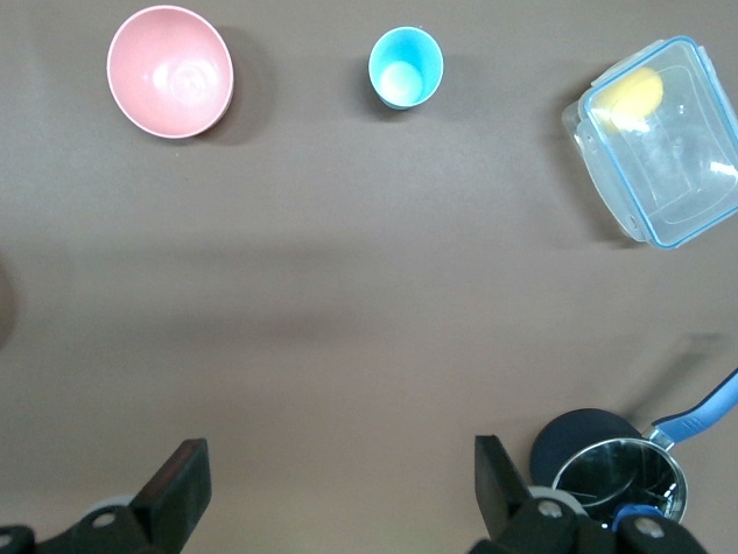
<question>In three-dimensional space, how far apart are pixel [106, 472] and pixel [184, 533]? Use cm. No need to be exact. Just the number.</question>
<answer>61</answer>
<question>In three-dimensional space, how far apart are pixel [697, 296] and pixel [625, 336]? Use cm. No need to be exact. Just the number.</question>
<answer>11</answer>
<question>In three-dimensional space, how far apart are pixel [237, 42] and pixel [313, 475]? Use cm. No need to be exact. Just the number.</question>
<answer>57</answer>
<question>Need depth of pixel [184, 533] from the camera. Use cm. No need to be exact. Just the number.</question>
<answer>13</answer>
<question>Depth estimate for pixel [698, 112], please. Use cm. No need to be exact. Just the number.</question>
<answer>50</answer>
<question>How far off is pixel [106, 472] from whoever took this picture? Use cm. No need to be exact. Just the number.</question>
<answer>62</answer>
